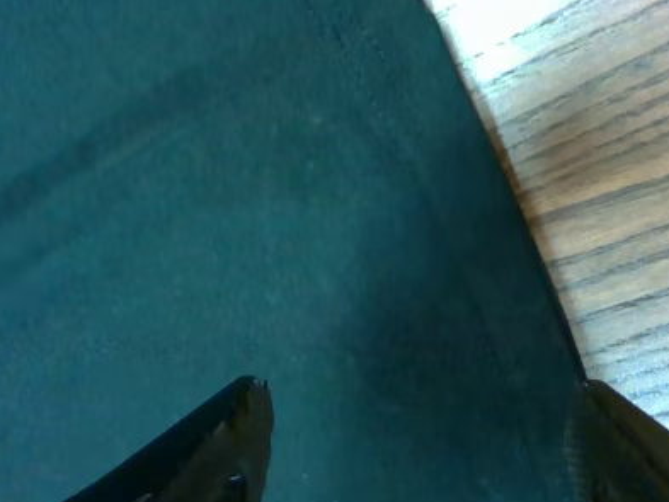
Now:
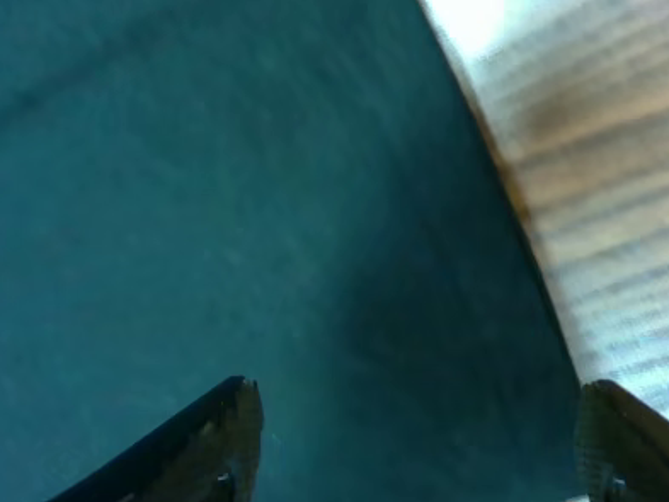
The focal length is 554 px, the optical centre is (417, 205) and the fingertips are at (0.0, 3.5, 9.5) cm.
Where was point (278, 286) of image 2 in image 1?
[312, 327]
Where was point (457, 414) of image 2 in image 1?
[482, 457]
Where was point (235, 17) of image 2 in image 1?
[283, 76]
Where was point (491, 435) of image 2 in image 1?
[516, 479]
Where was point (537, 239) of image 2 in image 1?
[563, 288]
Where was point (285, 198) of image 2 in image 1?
[324, 244]
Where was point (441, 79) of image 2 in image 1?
[475, 136]
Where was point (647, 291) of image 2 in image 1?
out of view
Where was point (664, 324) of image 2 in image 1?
out of view
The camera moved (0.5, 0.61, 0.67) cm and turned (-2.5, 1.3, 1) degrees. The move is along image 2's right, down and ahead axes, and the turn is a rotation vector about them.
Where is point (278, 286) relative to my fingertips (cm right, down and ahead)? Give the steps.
In image 1: (312, 327)
Lens distortion: small
Without the rotation = (312, 327) rotated by (2.5, -1.3, -1) degrees = (302, 304)
Disparity in x = 302 - 278 = 24 px
Pixels from centre = 302 - 417 = -115 px
Depth = (focal length * move right - pixels from centre * move ahead) / disparity = (554 * 0.5 - (-115) * 0.67) / 24 = (277 - (-77.05)) / 24 = 354.05 / 24 = 14.8 cm
Right of the camera = (x - centre x) * depth / focal length = (278 - 417) * 14.8 / 554 = -3.7 cm
Down from the camera = (y - centre y) * depth / focal length = (286 - 205) * 14.8 / 554 = 2.2 cm
From the fingertips = (right, down, depth) - fingertips = (-3.7, 2.2, 14.8) - (0.0, 3.5, 9.5) = (-3.7, -1.3, 5.3) cm
Between the fingers? no
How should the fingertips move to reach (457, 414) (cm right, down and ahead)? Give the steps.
In image 1: (482, 457)
Lens distortion: small
Without the rotation = (482, 457) rotated by (2.5, -1.3, -1) degrees = (472, 427)
Disparity in x = 472 - 457 = 15 px
Pixels from centre = 472 - 417 = 55 px
Depth = (focal length * move right - pixels from centre * move ahead) / disparity = (554 * 0.5 - 55 * 0.67) / 15 = (277 - 36.85) / 15 = 240.15 / 15 = 16.0 cm
Right of the camera = (x - centre x) * depth / focal length = (457 - 417) * 16.0 / 554 = 1.2 cm
Down from the camera = (y - centre y) * depth / focal length = (414 - 205) * 16.0 / 554 = 6.0 cm
From the fingertips = (right, down, depth) - fingertips = (1.2, 6.0, 16.0) - (0.0, 3.5, 9.5) = (1.2, 2.5, 6.5) cm
Between the fingers? no
